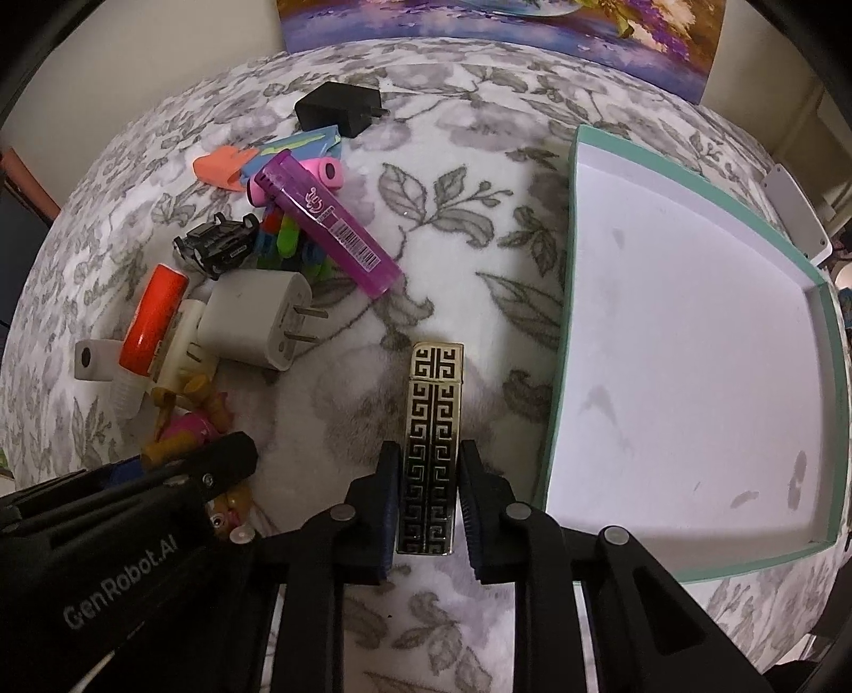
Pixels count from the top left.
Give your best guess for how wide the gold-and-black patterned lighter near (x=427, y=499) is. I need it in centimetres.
Approx. 1.8 cm
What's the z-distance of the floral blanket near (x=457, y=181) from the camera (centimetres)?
Approx. 16.7 cm
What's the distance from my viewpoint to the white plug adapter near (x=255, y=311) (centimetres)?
Approx. 12.2 cm
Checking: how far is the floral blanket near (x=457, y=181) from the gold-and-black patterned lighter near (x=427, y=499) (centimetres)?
Approx. 16.5 cm
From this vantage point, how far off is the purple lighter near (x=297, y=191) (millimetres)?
Approx. 114 mm
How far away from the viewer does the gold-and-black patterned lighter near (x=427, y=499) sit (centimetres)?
Approx. 10.8 cm
